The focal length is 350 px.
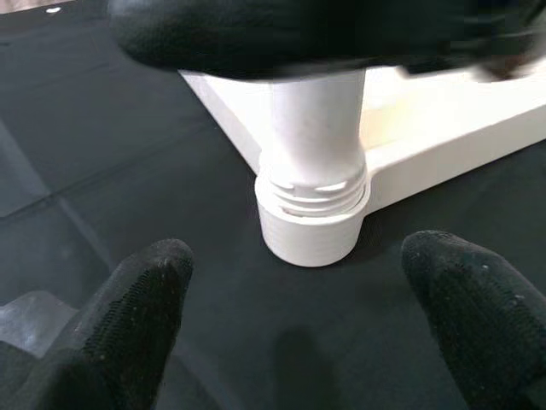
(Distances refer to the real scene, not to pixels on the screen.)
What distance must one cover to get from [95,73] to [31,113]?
0.090m

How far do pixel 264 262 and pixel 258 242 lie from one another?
0.014 metres

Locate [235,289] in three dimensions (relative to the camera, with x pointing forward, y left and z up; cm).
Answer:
(17.1, 1.7, -4.0)

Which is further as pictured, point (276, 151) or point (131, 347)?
point (276, 151)

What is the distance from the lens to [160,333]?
7.8cm

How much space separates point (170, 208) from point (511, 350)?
7.24 inches

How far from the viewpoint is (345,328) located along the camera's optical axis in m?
0.156

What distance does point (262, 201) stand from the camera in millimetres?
166

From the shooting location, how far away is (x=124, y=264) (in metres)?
0.083

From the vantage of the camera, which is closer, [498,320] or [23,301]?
[498,320]

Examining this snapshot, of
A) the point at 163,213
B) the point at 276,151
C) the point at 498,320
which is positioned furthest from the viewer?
the point at 163,213

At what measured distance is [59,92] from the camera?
0.339 m

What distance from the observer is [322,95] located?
0.118 meters

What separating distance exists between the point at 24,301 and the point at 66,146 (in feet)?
0.451

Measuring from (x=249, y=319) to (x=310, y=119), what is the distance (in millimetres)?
92

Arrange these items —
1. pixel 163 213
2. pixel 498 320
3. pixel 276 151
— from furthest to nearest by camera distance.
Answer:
pixel 163 213 → pixel 276 151 → pixel 498 320

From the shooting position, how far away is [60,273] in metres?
0.180

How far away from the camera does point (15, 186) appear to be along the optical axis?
0.232 metres

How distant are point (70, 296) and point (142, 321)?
0.124 metres

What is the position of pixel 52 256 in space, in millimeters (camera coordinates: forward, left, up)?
(188, 115, -26)

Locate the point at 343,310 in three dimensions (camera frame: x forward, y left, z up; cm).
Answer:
(16.2, -3.3, -4.8)

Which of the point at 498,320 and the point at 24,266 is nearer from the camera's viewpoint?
the point at 498,320

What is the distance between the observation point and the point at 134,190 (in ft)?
0.742
